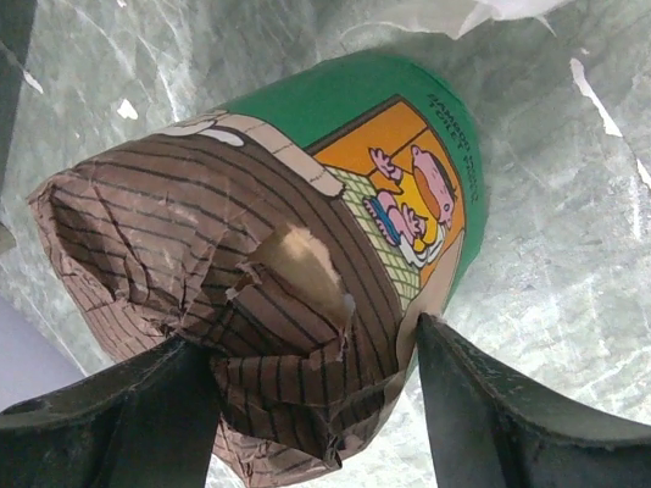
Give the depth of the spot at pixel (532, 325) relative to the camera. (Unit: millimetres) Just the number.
211

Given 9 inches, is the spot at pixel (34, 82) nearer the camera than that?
No.

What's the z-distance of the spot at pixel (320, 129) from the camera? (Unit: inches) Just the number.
5.2

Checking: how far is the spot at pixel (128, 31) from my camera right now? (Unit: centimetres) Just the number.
23.3

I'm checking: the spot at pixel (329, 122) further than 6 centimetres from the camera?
Yes.

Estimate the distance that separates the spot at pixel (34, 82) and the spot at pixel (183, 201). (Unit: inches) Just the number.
9.3

